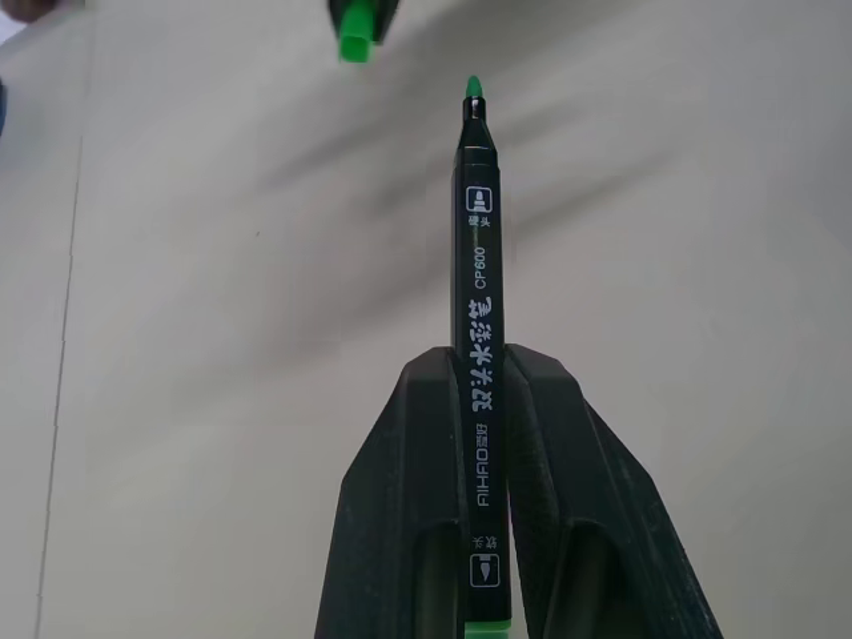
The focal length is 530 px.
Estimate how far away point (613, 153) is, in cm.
19.4
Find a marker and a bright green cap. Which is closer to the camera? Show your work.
Marker: at (477, 246), depth ≈ 9.9 cm
Bright green cap: at (356, 25), depth ≈ 16.8 cm
Depths: 9.9 < 16.8
Closer to the camera: marker
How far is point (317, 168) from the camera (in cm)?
25.2
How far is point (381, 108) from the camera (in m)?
0.251
